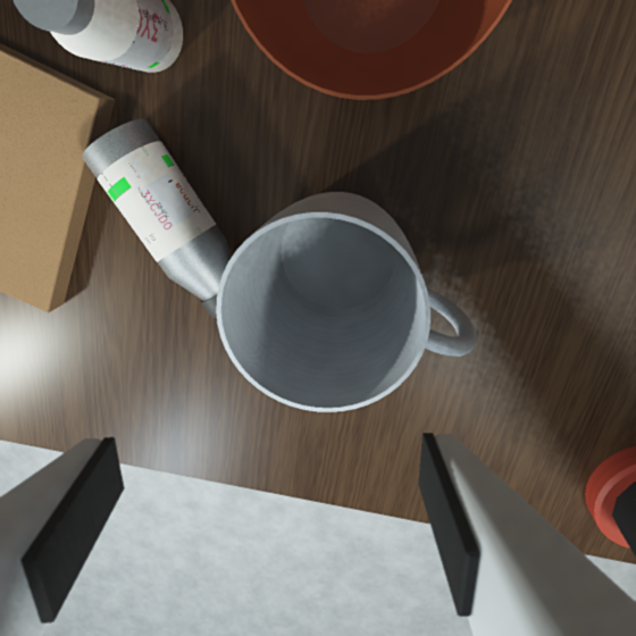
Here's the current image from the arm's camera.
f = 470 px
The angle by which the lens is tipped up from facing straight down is 23°.
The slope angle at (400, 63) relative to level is 52°.
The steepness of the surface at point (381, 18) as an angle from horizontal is 0°.
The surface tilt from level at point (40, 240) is 0°.
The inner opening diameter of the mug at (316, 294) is 9.4 centimetres.
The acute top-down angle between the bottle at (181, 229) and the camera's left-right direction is 59°.
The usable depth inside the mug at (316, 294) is 11.8 centimetres.
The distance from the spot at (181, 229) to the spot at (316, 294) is 10.3 centimetres.
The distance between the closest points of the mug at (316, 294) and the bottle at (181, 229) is 2.0 centimetres.
